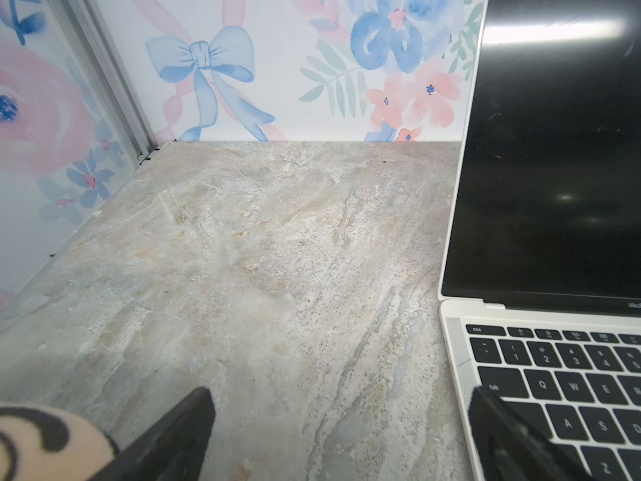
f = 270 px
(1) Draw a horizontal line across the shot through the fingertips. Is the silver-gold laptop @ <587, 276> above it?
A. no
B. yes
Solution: B. yes
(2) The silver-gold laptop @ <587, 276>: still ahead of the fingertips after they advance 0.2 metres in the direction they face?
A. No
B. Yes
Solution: A. No
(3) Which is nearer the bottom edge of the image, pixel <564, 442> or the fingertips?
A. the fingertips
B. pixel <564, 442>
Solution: B. pixel <564, 442>
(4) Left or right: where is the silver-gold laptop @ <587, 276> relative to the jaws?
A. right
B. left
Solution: A. right
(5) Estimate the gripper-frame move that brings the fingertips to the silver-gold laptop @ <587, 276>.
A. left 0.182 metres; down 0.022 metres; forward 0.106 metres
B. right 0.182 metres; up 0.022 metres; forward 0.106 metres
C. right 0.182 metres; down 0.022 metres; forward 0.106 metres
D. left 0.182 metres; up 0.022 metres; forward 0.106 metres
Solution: C. right 0.182 metres; down 0.022 metres; forward 0.106 metres
